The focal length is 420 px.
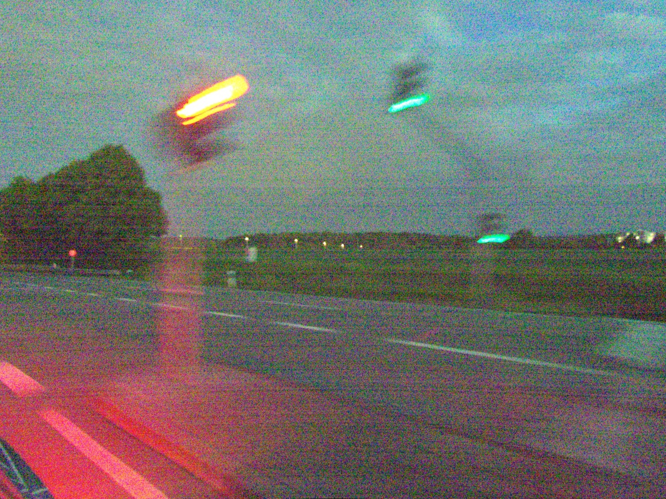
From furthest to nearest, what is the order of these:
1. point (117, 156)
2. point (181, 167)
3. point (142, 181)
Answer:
point (142, 181) > point (117, 156) > point (181, 167)

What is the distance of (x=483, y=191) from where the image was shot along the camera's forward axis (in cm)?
1551

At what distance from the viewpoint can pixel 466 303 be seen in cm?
1629

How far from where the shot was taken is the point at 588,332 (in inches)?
358

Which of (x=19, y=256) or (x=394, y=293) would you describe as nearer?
(x=394, y=293)

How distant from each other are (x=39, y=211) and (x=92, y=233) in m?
19.9

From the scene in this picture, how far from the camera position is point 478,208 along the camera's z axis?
15.6m

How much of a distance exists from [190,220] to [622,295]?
53.0 ft

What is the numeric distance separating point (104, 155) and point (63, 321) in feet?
128

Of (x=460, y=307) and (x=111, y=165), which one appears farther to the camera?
(x=111, y=165)

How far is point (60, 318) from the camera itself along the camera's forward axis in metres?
9.66

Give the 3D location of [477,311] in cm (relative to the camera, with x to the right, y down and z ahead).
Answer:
(454, 191, 1301)

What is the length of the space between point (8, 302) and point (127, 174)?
3271cm

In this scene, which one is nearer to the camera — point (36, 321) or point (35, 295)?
point (36, 321)

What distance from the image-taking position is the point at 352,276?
24.1 metres

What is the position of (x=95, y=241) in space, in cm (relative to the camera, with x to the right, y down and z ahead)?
(-2330, -74, 4096)

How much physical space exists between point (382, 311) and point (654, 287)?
394 inches

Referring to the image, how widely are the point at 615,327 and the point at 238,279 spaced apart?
72.2 feet

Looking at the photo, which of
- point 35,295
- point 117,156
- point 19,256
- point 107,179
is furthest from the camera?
point 19,256

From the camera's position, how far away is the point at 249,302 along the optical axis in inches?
579

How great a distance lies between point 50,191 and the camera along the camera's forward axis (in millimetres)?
52852

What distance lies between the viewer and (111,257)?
42.8 metres

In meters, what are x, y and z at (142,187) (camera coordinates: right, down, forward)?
(-21.27, -6.79, 46.66)
